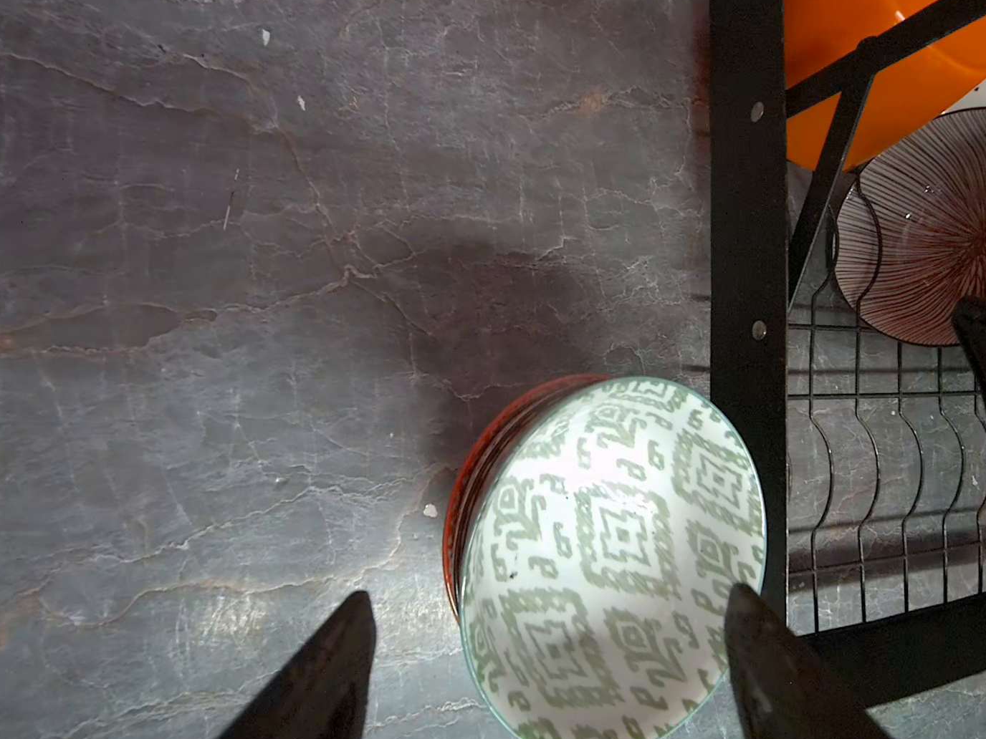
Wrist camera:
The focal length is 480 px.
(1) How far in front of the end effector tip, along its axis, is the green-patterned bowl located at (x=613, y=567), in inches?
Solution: 3 inches
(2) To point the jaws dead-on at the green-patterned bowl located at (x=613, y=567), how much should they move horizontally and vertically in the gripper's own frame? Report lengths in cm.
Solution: right by 3 centimetres / down by 9 centimetres
